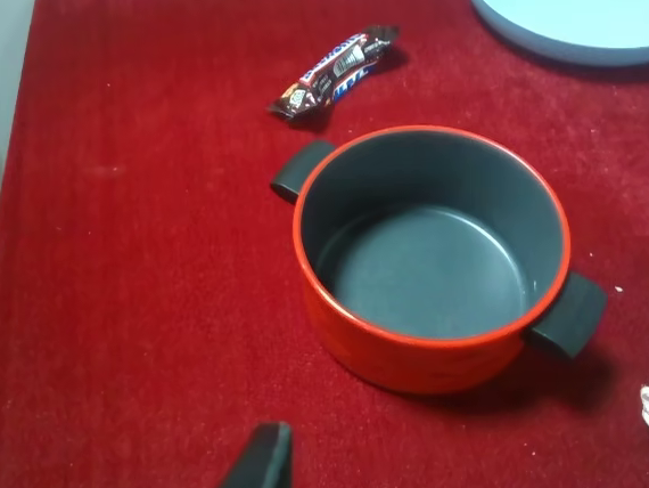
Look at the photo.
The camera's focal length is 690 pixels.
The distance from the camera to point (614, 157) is 48 cm.
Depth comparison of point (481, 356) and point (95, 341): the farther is point (95, 341).
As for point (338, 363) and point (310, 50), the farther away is point (310, 50).
